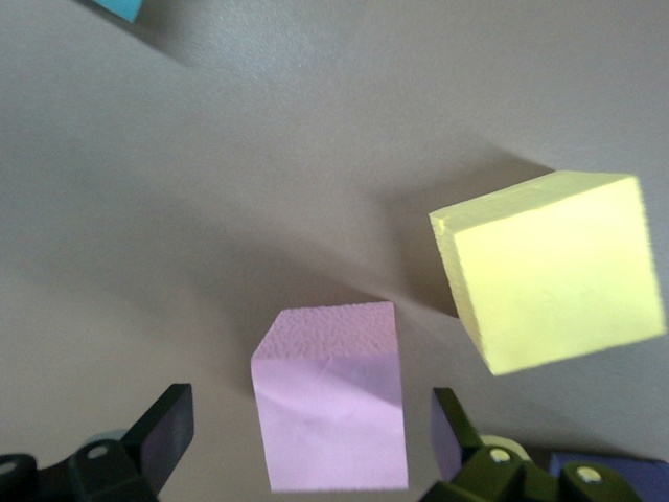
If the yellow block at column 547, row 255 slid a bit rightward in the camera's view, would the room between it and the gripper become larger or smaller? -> larger
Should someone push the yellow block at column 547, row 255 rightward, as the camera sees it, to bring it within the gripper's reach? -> no
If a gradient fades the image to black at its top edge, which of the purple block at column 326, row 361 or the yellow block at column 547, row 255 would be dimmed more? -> the yellow block
